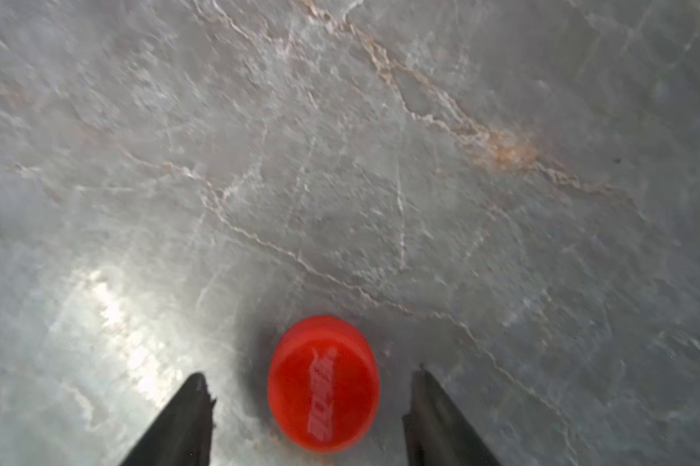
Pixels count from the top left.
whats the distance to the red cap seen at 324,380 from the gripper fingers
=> 5 millimetres
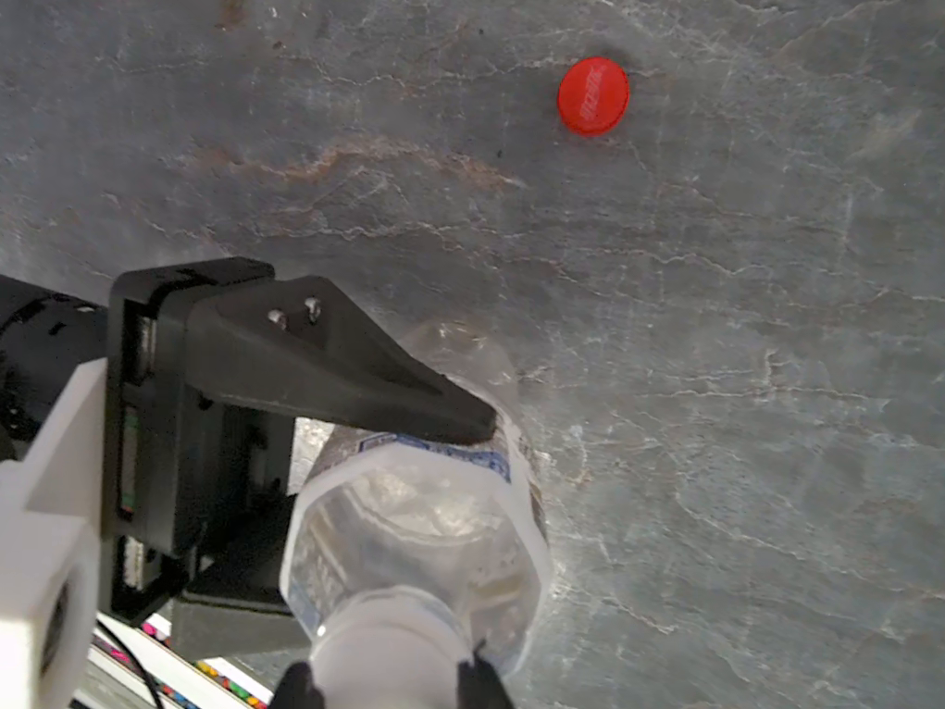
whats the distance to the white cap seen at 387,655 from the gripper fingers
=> 7 millimetres
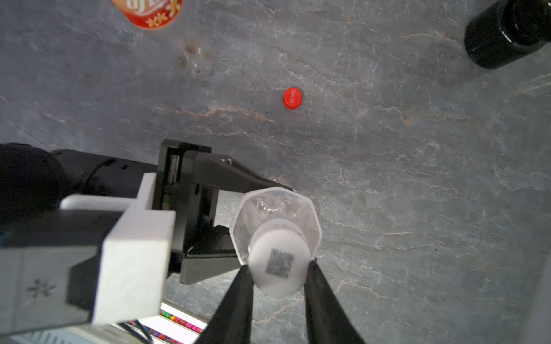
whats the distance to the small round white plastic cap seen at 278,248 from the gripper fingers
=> 17 millimetres
